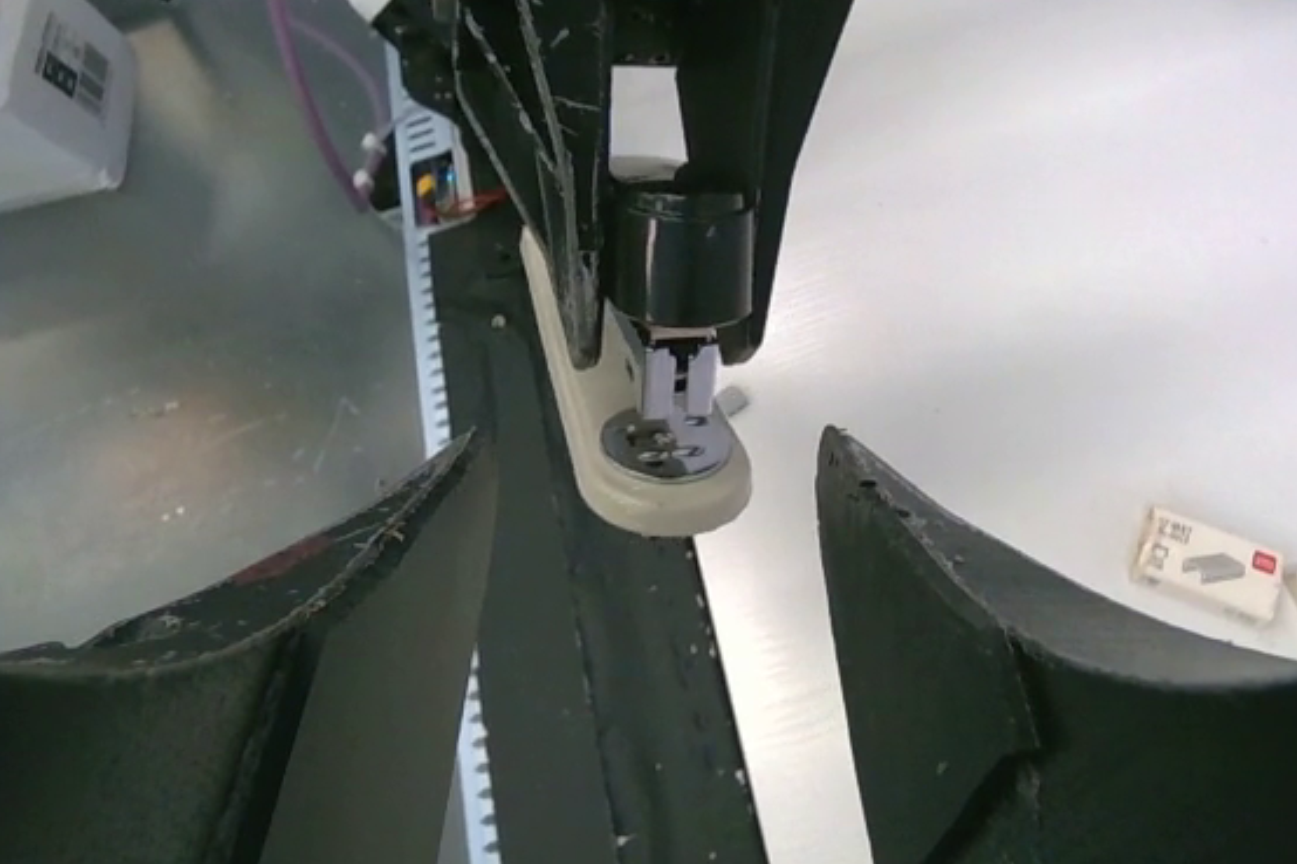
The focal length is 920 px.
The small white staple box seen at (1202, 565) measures 3cm across.
